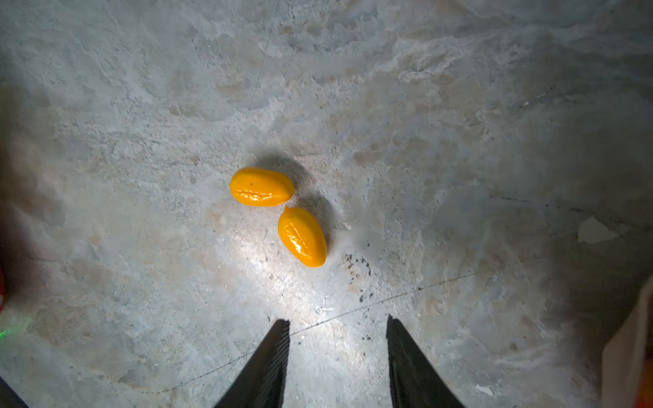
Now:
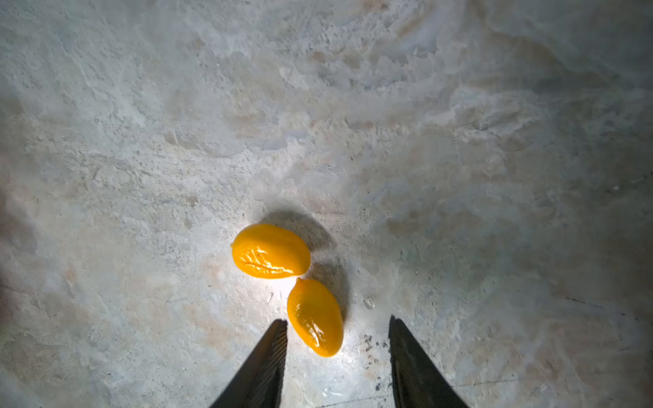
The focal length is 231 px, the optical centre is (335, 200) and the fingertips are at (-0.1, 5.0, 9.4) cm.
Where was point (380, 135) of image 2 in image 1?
[341, 86]
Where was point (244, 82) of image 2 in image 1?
[231, 57]
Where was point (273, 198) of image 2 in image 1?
[261, 148]
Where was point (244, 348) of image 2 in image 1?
[247, 282]
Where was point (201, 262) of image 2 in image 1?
[205, 211]
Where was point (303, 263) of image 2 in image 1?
[288, 190]
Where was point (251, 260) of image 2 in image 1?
[245, 190]
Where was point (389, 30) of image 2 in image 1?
[340, 3]
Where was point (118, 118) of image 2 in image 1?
[130, 99]
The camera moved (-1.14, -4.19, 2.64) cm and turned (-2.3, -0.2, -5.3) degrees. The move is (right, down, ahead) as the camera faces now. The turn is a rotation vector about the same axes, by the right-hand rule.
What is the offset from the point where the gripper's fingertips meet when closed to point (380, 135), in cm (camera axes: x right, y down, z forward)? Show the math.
Match in image 1: (341, 86)
Lens distortion: small
With the camera's turn undone = (341, 86) rotated by (2.3, 0.2, 5.3) degrees = (353, 75)
Disparity in y = 75 - 135 = -60 px
Pixels from centre = 75 - 200 = -125 px
Depth = (focal length * move down - pixels from centre * move ahead) / disparity = (231 * (-4.19) - (-125) * 2.64) / (-60) = (-967.89 - (-330)) / (-60) = -637.89 / (-60) = 10.6 cm
Right of the camera: about 2.0 cm
Down from the camera: about -2.8 cm
Offset = (right, down, depth) - fingertips = (2.0, -2.8, 10.6) - (-0.1, 5.0, 9.4) = (2.1, -7.8, 1.2) cm
Between the fingers? no
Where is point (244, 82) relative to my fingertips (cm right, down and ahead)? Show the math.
Match in image 1: (231, 57)
Lens distortion: small
With the camera's turn undone = (231, 57) rotated by (2.3, 0.2, 5.3) degrees = (244, 35)
Disparity in y = 35 - 82 = -47 px
Pixels from centre = 35 - 200 = -165 px
Depth = (focal length * move down - pixels from centre * move ahead) / disparity = (231 * (-4.19) - (-165) * 2.64) / (-47) = (-967.89 - (-435.6)) / (-47) = -532.29 / (-47) = 11.3 cm
Right of the camera: about -4.5 cm
Down from the camera: about -5.5 cm
Offset = (right, down, depth) - fingertips = (-4.5, -5.5, 11.3) - (-0.1, 5.0, 9.4) = (-4.4, -10.5, 1.9) cm
Between the fingers? no
